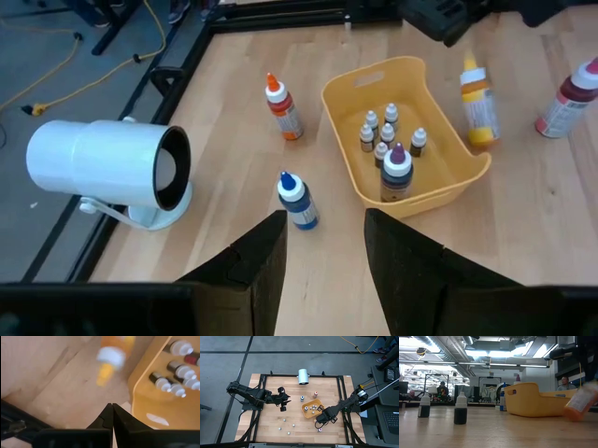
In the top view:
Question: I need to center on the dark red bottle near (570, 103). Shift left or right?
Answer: Right, I think.

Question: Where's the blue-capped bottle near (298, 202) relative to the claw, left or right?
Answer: Should be left.

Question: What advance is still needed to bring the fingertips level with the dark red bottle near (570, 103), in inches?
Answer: 9.9 inches along the approach axis.

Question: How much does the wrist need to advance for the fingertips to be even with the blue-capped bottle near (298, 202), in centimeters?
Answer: Approximately 20.1 centimeters.

